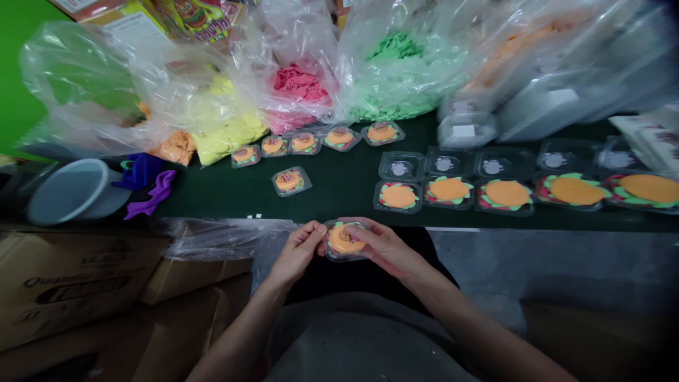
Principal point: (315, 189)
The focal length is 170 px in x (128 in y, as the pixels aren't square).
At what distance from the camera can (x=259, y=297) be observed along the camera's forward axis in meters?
0.249

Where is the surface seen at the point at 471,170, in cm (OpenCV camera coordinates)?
(31.4, -5.1, 33.3)

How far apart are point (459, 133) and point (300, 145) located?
35.1 centimetres

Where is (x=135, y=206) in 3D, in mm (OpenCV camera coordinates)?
(-521, 65, 475)

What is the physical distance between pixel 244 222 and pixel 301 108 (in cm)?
72.6

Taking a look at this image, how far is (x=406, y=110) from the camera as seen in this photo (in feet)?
1.336

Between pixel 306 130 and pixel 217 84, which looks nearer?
pixel 306 130

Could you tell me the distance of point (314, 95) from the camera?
45.1 centimetres

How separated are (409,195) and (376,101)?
12.70 inches

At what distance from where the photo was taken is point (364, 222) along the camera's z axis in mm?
298

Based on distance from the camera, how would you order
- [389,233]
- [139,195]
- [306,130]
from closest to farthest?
[389,233]
[306,130]
[139,195]

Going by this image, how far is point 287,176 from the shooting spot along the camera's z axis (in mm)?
377

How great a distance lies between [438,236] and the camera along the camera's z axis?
952 millimetres

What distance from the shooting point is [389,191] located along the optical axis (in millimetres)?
337

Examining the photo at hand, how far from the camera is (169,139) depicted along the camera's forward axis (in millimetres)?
513

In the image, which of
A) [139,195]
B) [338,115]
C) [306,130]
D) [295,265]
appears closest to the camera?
[295,265]

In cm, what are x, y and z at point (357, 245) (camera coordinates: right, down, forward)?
(6.6, 11.7, 26.1)

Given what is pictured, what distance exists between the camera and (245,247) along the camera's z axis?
2.326 feet

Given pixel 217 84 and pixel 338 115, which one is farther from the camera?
pixel 217 84

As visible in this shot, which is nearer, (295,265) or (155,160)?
(295,265)

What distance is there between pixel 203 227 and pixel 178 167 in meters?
0.354

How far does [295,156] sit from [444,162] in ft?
1.184

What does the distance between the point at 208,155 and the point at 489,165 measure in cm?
69.2
